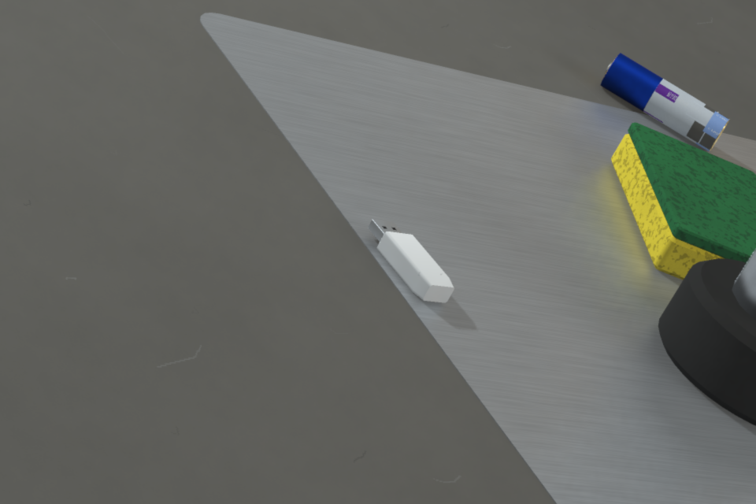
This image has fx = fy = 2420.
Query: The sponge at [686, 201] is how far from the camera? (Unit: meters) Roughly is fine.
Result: 1.16 meters
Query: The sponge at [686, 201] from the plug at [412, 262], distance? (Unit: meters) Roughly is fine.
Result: 0.22 meters
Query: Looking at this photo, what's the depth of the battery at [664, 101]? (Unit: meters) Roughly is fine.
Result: 1.31 meters
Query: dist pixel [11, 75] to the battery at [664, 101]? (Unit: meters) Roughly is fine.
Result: 0.44 meters
